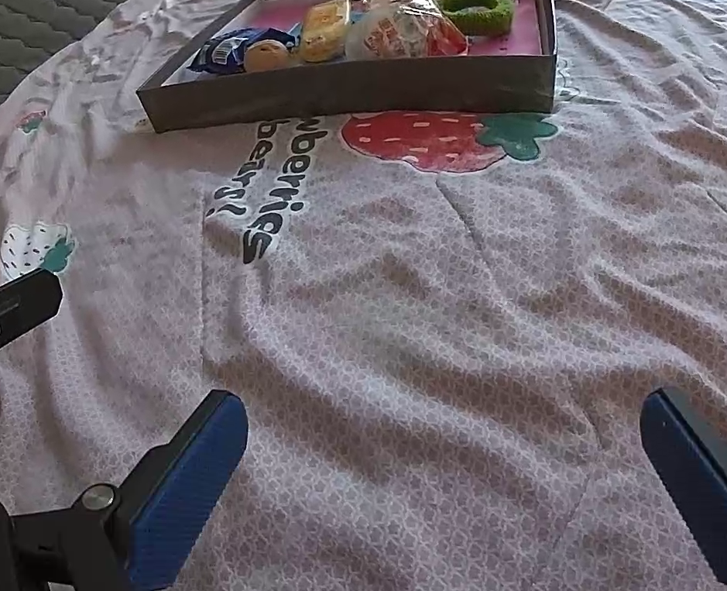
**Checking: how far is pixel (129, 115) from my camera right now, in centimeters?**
approx. 36.1 centimeters

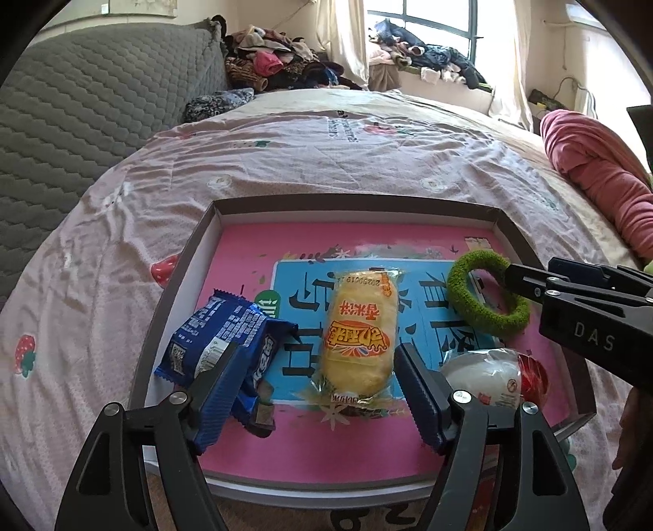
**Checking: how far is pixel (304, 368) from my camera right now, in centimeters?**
approx. 14.9 centimeters

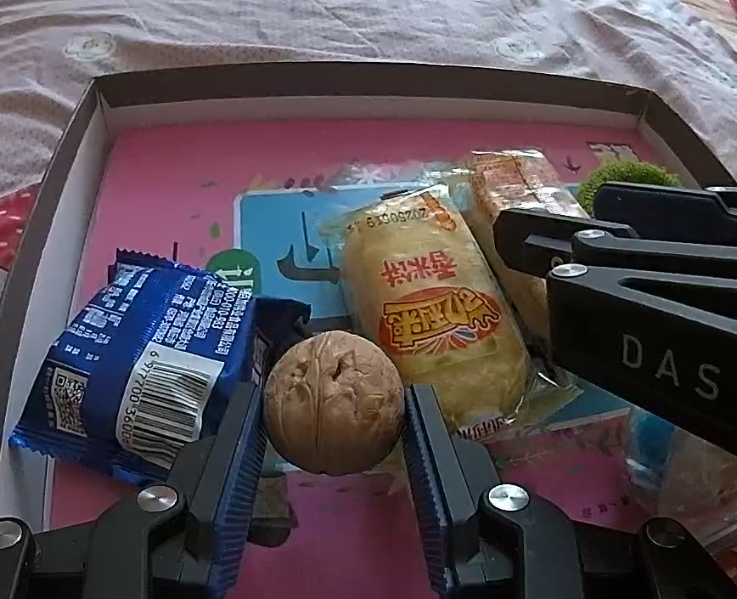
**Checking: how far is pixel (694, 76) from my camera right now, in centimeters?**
approx. 35.8 centimeters

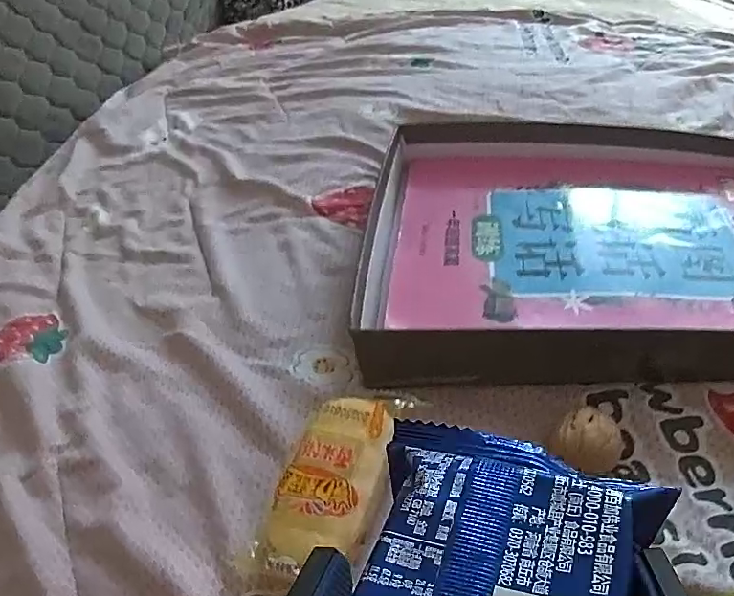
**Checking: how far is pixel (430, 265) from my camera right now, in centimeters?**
approx. 35.1 centimeters

